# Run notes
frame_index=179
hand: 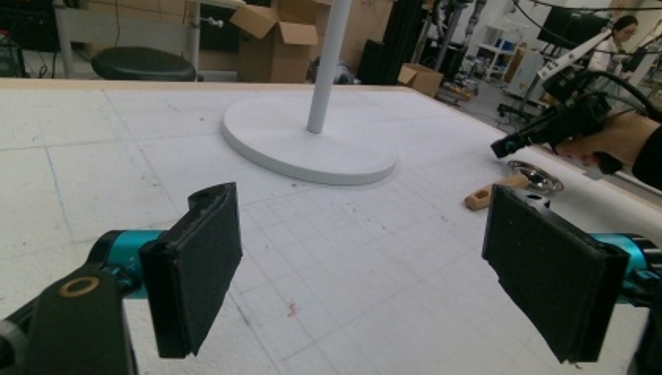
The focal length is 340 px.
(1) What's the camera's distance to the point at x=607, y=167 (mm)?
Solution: The distance from the camera to the point at x=607, y=167 comes out to 434 millimeters.
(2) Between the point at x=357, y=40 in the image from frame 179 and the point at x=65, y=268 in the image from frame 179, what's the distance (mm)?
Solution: The point at x=357, y=40 in the image from frame 179 and the point at x=65, y=268 in the image from frame 179 are 3357 millimeters apart.
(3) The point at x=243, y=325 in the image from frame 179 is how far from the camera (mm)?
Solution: The point at x=243, y=325 in the image from frame 179 lies at roughly 185 millimeters from the camera.
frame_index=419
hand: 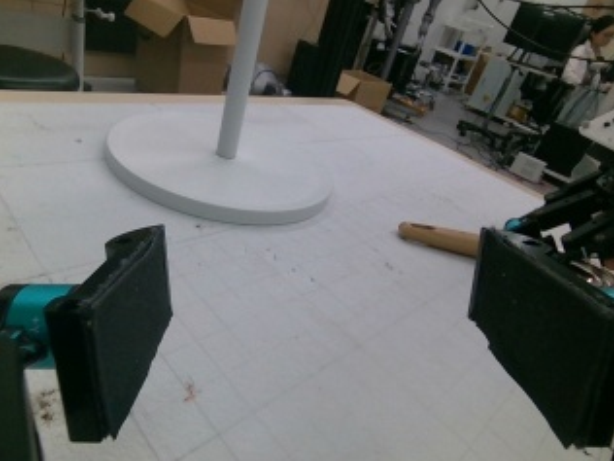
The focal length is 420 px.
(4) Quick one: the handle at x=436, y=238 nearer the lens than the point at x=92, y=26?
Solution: yes
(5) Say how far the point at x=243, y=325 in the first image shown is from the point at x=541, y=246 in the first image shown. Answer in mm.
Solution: Measured point to point, the point at x=243, y=325 in the first image shown and the point at x=541, y=246 in the first image shown are 157 millimeters apart.
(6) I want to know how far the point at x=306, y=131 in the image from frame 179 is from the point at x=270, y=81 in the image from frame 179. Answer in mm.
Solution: The actual distance between the point at x=306, y=131 in the image from frame 179 and the point at x=270, y=81 in the image from frame 179 is close to 1992 millimeters.
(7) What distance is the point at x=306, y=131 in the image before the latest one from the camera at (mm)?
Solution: The point at x=306, y=131 in the image before the latest one sits 402 millimeters from the camera.
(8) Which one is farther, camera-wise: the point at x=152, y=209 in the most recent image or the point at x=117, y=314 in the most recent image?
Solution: Of the point at x=152, y=209 in the most recent image and the point at x=117, y=314 in the most recent image, the more distant from the viewpoint is the point at x=152, y=209 in the most recent image.
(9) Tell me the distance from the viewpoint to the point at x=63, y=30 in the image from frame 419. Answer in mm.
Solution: The point at x=63, y=30 in the image from frame 419 sits 1716 millimeters from the camera.
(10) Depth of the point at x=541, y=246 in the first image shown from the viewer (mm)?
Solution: The depth of the point at x=541, y=246 in the first image shown is 76 millimeters.
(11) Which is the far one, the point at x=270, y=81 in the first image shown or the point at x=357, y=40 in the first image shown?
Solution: From the camera's viewpoint, the farther of the point at x=270, y=81 in the first image shown and the point at x=357, y=40 in the first image shown is the point at x=357, y=40 in the first image shown.
